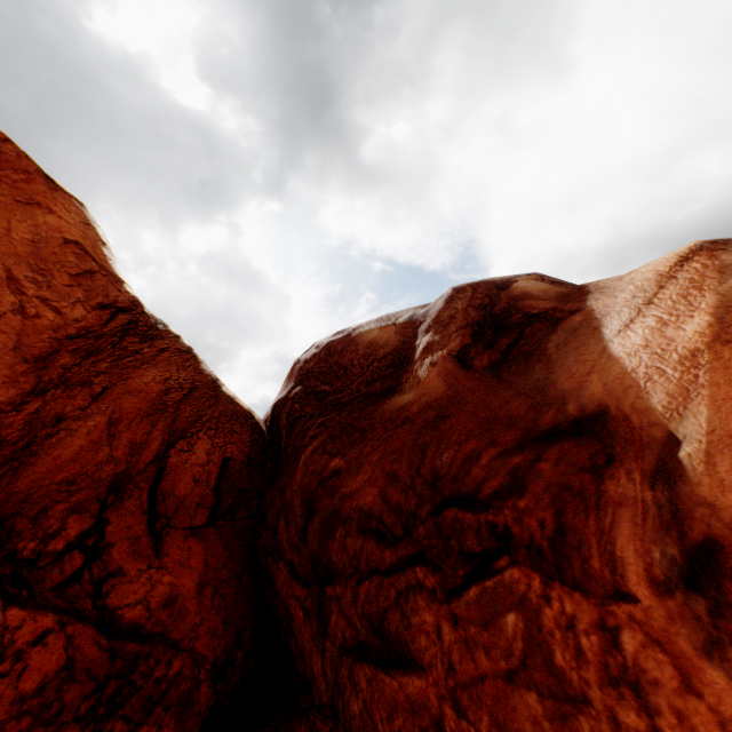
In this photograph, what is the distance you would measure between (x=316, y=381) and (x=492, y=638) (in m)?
9.08

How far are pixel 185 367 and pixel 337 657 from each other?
882 centimetres

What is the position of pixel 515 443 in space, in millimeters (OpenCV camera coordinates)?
(2542, 1315, 6234)

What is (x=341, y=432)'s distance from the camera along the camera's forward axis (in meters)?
9.49

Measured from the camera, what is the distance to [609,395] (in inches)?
220

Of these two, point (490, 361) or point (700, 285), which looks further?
point (490, 361)

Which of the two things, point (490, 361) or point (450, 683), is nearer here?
point (450, 683)

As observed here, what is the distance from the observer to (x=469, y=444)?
6.46 meters

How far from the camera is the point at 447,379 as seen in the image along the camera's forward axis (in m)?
7.86

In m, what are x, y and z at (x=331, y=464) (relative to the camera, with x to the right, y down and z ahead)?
(-0.86, 2.44, 9.02)

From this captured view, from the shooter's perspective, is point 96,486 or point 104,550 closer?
point 104,550

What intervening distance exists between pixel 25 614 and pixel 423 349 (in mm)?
8925

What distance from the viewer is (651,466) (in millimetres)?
4473

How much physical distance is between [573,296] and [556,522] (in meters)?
4.81

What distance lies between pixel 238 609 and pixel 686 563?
9471 millimetres

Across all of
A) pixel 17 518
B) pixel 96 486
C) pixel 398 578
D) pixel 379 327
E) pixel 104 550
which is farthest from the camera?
pixel 379 327

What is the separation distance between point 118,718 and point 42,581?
2742mm

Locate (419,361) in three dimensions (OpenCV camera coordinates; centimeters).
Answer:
(132, -10, 909)

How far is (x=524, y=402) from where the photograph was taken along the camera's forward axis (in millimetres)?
6859

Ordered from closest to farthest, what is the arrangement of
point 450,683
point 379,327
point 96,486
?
point 450,683 → point 96,486 → point 379,327

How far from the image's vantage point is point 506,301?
868 centimetres

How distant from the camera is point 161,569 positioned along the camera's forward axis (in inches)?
320

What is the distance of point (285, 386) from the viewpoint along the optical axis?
1428cm
